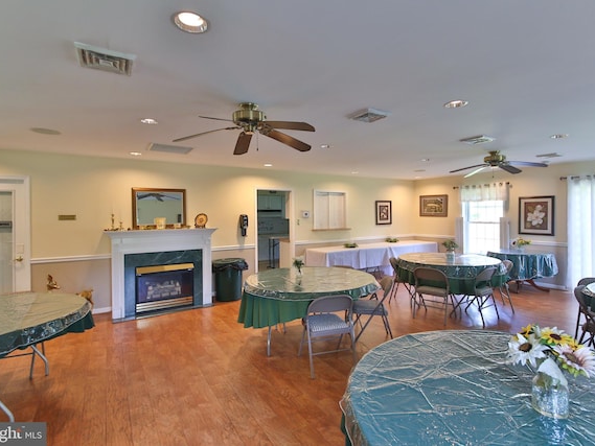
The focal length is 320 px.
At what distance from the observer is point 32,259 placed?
15.2ft

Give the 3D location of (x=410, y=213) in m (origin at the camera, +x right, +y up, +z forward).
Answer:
(3.10, 0.26, 8.76)

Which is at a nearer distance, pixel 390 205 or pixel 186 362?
pixel 186 362

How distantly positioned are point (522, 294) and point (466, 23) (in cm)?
589

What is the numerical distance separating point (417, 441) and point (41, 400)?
9.79ft

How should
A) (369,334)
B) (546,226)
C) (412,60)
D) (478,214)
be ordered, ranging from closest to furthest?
(412,60) < (369,334) < (546,226) < (478,214)

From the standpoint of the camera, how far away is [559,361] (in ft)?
3.72

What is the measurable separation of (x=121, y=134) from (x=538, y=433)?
13.4ft

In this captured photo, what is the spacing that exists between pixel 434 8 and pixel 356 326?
11.9 feet

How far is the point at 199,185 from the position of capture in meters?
5.74

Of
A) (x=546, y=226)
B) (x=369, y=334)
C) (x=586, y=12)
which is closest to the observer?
(x=586, y=12)

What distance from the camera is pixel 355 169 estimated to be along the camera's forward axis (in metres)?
6.57

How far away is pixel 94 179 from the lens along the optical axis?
498 cm

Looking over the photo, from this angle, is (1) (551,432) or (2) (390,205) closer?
(1) (551,432)

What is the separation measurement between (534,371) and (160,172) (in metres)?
5.43

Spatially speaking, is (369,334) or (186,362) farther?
(369,334)

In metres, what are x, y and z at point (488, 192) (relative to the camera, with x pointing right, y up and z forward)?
(4.18, 0.66, 6.92)

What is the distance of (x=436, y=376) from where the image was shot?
1447mm

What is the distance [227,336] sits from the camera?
395 cm

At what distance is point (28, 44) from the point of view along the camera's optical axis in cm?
175

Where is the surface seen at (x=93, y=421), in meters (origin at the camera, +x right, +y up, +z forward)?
(-1.45, -1.42, 2.36)

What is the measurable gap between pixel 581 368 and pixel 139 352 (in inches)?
148

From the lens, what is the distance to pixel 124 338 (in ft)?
13.1
